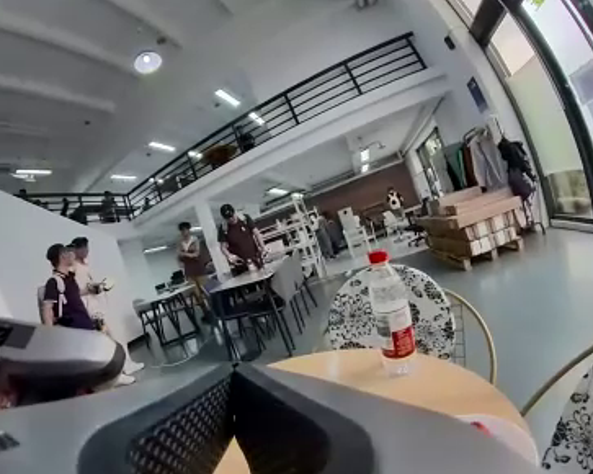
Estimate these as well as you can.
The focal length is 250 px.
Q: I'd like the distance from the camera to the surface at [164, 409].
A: about 0.06 meters
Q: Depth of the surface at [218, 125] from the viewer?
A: about 4.92 meters
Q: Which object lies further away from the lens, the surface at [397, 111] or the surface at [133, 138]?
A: the surface at [133, 138]
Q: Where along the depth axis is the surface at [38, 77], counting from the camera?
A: about 2.40 meters
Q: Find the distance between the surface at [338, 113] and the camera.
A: about 3.90 meters
